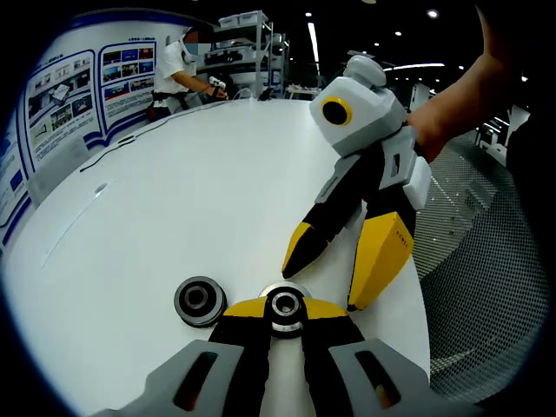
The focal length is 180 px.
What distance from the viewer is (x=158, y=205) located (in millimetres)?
232

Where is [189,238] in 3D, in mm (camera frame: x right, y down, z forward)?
(-104, 29, 189)

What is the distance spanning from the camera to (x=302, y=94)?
3.73 m

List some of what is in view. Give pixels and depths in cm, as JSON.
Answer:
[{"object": "stiff wheel", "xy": [286, 306], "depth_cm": 12.4}]

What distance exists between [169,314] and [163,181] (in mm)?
253

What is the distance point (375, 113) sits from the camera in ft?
0.37

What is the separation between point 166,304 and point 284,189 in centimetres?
21.2

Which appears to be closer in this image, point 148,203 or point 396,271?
point 396,271

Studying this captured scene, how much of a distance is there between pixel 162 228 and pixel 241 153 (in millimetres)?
239

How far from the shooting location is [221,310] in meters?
0.12

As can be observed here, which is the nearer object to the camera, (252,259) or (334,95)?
(334,95)

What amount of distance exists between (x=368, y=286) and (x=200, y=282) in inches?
4.79

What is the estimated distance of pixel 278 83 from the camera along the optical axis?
9.738 feet

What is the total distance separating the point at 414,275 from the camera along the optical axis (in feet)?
0.50

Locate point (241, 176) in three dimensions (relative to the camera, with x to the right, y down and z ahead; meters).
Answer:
(-0.067, -0.060, 0.294)

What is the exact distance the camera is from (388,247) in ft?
0.25

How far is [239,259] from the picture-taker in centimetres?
17.3

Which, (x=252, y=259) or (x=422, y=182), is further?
(x=252, y=259)
